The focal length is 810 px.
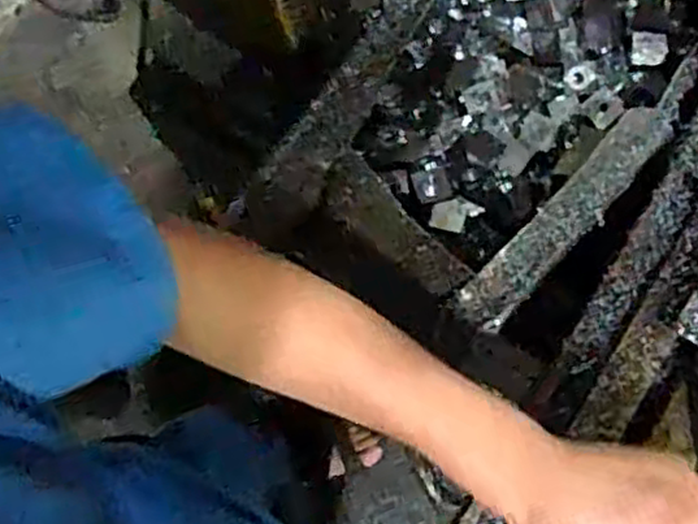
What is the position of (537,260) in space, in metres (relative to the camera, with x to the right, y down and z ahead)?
(0.126, -0.002, 0.522)

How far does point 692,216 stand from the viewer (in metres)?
0.539

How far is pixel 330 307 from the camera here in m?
0.405

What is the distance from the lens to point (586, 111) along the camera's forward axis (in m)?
0.663

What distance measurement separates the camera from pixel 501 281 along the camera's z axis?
523 millimetres

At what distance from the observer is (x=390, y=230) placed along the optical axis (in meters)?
0.534

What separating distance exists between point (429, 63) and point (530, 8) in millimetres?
101

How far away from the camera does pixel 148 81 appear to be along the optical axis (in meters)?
0.813

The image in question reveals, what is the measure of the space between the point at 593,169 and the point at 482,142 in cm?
15.1

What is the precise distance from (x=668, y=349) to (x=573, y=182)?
12.9cm

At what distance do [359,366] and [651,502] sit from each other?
0.489 feet

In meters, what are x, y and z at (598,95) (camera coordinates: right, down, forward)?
(0.216, -0.143, 0.664)

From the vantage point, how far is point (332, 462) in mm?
1348

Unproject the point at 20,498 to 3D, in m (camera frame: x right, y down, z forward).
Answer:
(-0.097, 0.071, 0.268)

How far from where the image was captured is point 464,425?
39.0cm

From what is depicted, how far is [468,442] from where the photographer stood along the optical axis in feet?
1.267

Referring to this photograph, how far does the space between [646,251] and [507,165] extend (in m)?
0.155

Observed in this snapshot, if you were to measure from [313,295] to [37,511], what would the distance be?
0.540 ft
